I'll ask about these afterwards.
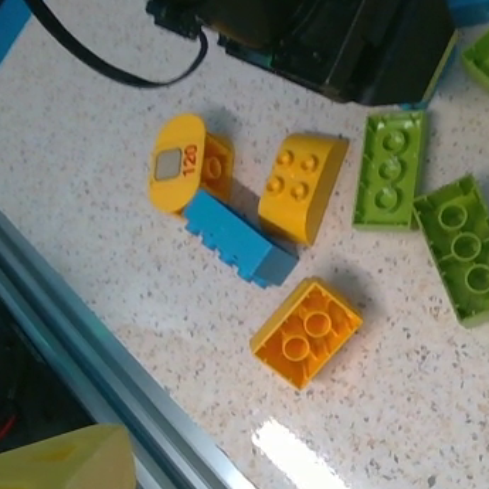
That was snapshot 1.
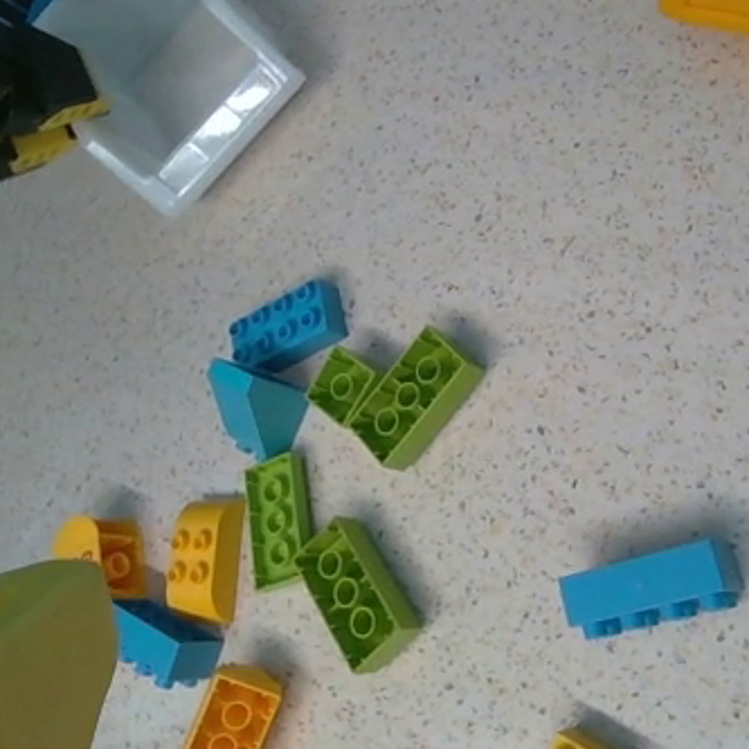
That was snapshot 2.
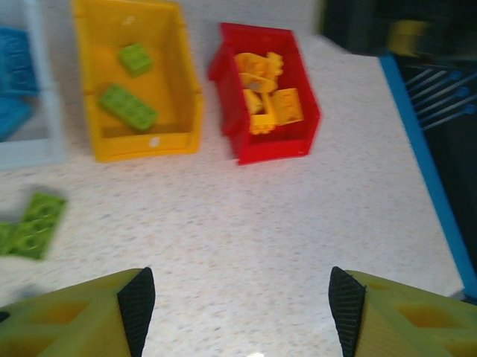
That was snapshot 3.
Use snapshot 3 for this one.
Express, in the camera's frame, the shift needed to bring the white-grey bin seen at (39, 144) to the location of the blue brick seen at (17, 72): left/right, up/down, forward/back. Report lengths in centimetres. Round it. left 3; up 7; forward 1
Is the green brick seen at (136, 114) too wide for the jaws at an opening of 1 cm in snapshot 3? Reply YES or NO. YES
